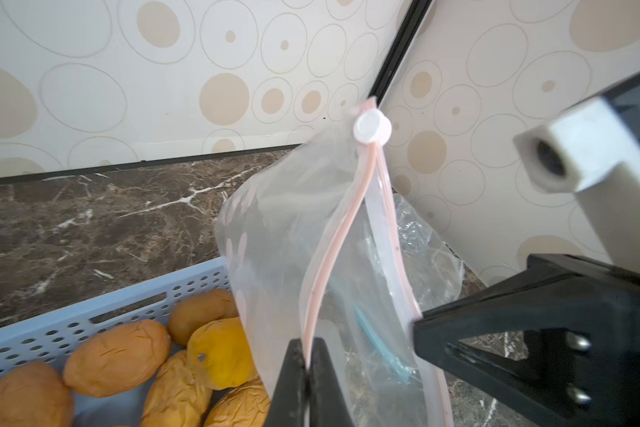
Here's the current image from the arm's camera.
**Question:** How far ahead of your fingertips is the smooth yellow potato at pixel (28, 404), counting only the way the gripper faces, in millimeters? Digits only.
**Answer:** 52

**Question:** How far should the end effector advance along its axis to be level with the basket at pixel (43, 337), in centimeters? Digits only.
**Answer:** 8.9

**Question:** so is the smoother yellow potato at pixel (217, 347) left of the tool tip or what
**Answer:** yes

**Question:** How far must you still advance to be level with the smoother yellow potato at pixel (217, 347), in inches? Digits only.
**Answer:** 3.6

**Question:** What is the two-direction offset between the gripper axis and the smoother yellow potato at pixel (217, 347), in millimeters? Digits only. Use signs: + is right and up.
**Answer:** (-81, -123)

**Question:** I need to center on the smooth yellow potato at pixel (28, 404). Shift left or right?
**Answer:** left

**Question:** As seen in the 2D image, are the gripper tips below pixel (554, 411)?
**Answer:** no

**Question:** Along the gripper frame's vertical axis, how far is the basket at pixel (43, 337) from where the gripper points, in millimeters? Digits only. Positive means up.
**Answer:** -108

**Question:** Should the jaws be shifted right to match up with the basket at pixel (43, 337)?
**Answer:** no

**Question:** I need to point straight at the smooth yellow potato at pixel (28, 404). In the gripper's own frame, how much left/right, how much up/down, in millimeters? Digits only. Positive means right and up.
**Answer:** (-224, -135)

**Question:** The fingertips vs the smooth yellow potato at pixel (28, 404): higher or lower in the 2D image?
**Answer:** higher

